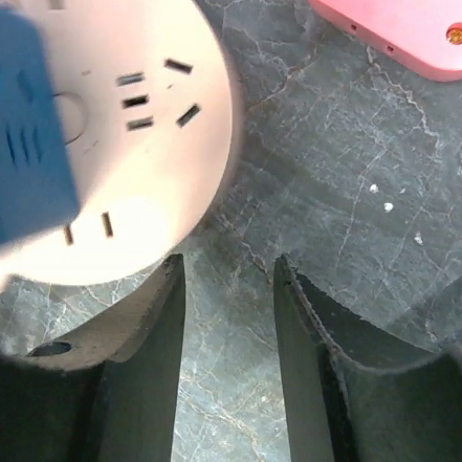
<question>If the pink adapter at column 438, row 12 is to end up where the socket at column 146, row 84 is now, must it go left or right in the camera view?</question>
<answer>left</answer>
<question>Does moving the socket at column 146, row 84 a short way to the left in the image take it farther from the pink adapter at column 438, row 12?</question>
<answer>yes</answer>
